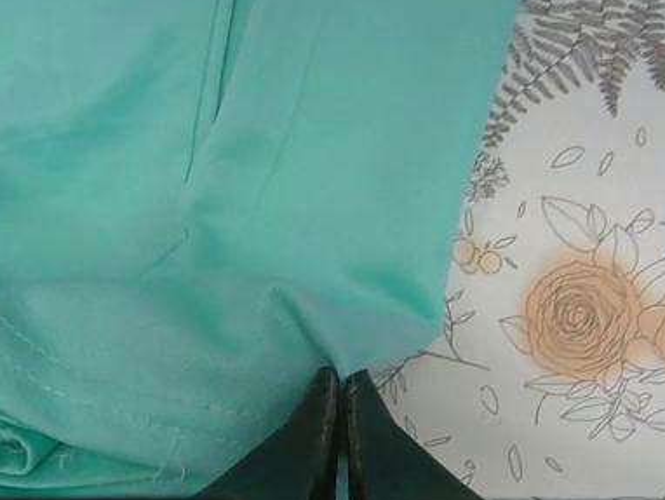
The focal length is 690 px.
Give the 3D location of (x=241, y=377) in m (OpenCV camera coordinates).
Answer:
(-0.020, 0.028, 0.151)

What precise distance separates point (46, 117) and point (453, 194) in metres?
0.15

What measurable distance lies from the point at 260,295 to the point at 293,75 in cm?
11.6

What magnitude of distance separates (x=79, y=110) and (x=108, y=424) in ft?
0.47

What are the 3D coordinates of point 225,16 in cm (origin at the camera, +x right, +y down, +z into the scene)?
(-3.7, -8.1, 24.5)

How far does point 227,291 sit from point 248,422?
0.03 m

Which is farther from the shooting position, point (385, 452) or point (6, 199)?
point (6, 199)

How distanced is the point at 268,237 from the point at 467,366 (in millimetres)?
85

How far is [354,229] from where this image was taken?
23.9 centimetres

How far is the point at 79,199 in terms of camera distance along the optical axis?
253 millimetres

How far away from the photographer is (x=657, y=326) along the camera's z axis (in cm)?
23.7

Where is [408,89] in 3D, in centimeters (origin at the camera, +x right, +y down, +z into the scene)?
(2.7, -5.6, 24.3)

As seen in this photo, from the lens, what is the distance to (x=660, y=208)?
9.40 inches

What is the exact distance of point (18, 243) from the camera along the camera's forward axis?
0.24 meters

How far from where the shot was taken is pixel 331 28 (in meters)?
0.24

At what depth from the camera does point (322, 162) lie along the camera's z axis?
9.52 inches

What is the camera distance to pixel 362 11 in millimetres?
244

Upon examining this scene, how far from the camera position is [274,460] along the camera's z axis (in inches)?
3.58

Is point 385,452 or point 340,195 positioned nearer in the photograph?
point 385,452

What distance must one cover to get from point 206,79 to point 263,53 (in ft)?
0.07
